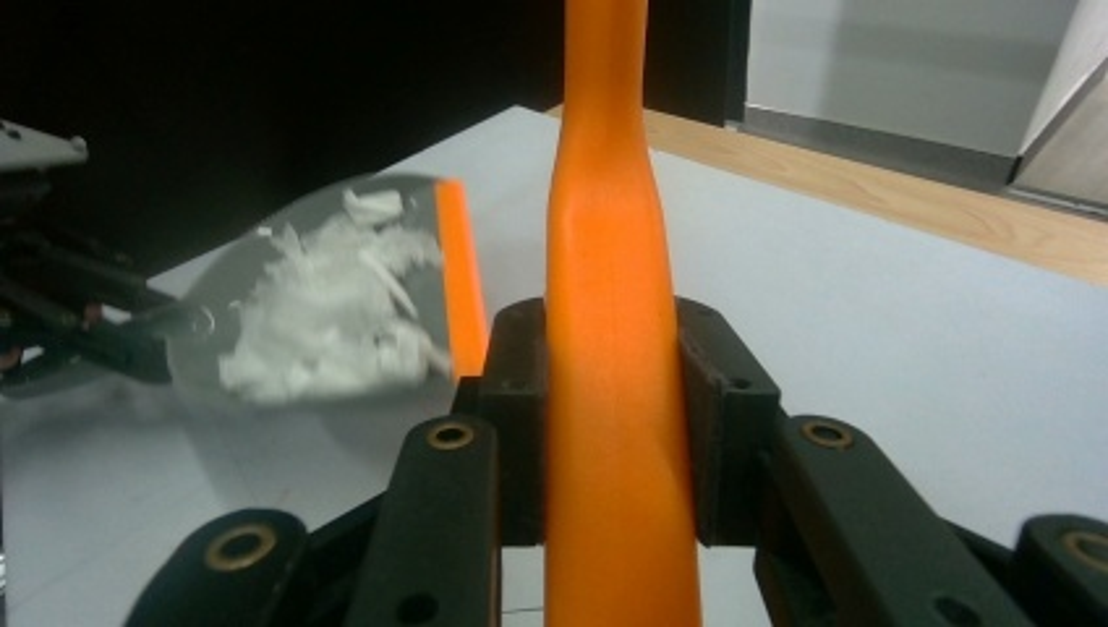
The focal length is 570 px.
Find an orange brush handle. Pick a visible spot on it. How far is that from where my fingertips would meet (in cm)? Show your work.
Where the fingertips would meet: pixel (598, 346), depth ≈ 11.2 cm
Orange brush handle: pixel (620, 531), depth ≈ 7.7 cm
Ahead = object depth - fingertip depth = 7.7 - 11.2 = -3.5 cm
Right of the fingertips ≈ 0.0 cm
Down from the fingertips ≈ 2.3 cm
Distance = sqrt(ahead^2 + right^2 + down^2) = sqrt((-3.5)^2 + 0.0^2 + 2.3^2) = 4.2 cm
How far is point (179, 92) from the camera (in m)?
0.443
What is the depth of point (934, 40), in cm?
139.5
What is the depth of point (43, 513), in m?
0.293
